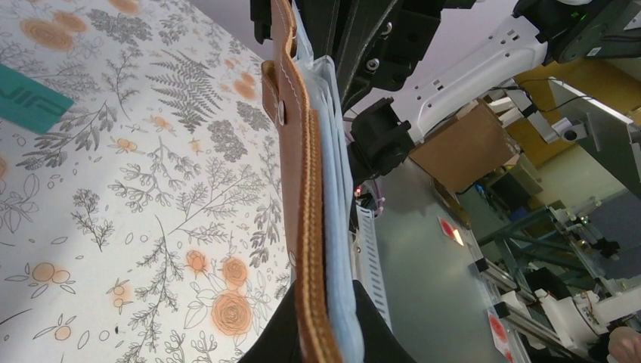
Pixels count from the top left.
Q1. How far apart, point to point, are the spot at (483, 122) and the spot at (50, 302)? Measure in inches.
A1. Approx. 35.4 in.

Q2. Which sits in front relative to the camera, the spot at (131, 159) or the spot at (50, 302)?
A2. The spot at (50, 302).

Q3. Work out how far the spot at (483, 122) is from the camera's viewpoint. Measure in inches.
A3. Approx. 33.3 in.

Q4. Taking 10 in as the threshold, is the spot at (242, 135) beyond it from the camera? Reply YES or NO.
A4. YES.

